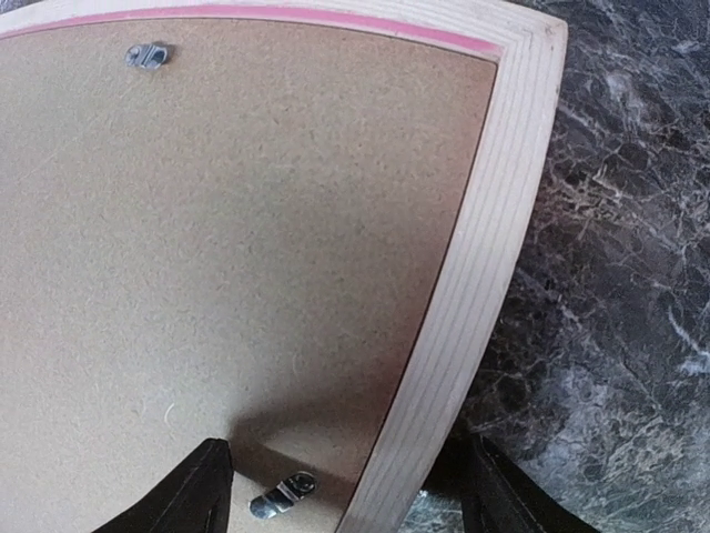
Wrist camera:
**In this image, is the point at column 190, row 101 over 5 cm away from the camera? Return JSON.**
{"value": true}

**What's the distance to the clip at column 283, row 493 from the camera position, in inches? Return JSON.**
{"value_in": 3.4}

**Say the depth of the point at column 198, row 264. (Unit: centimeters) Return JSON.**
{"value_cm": 9.7}

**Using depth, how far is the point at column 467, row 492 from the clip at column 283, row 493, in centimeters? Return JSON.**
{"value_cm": 4.9}

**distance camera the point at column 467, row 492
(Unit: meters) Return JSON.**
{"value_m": 0.086}

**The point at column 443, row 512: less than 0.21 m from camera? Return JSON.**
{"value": true}

